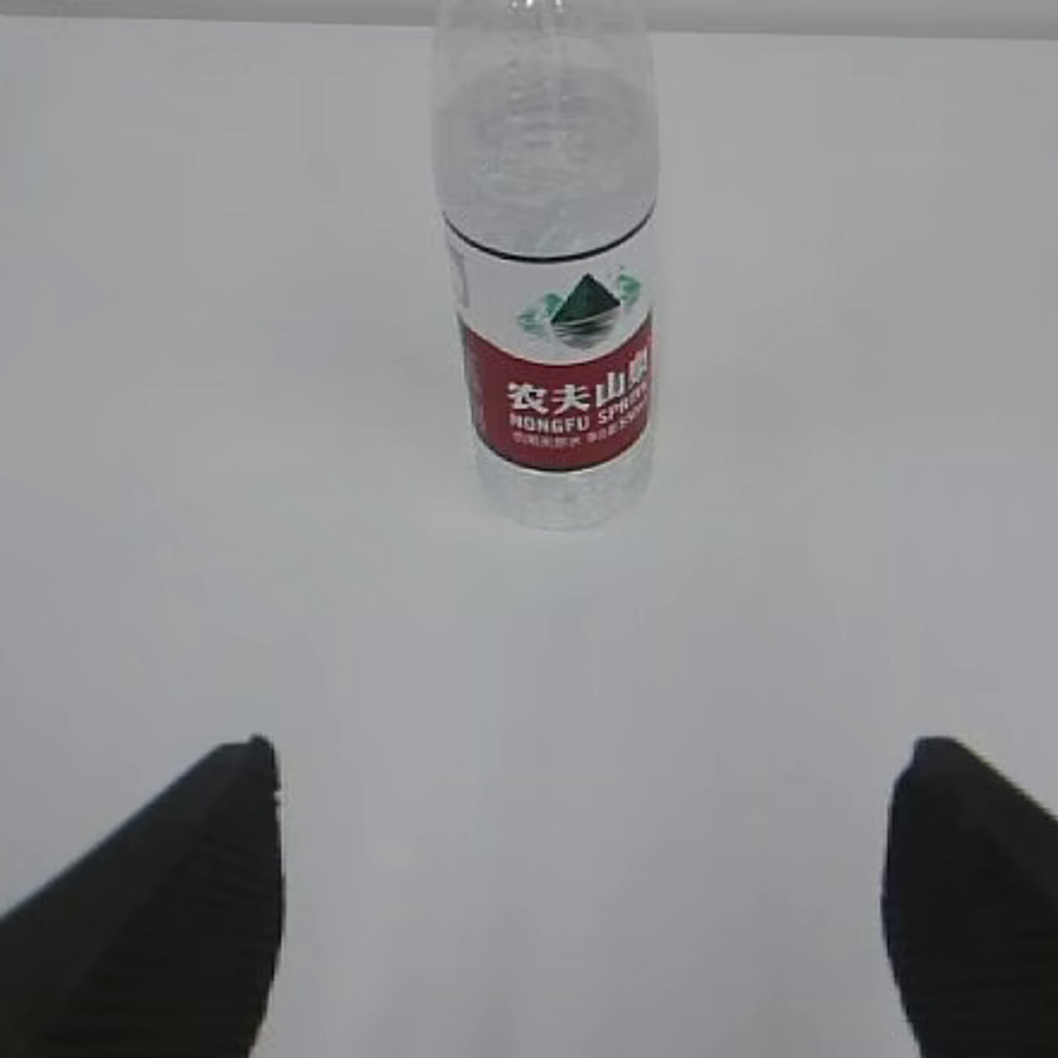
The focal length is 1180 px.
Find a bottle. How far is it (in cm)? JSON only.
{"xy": [549, 265], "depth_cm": 34.0}
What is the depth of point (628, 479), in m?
0.43
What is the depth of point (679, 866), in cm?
36.0
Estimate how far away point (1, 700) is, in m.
0.40
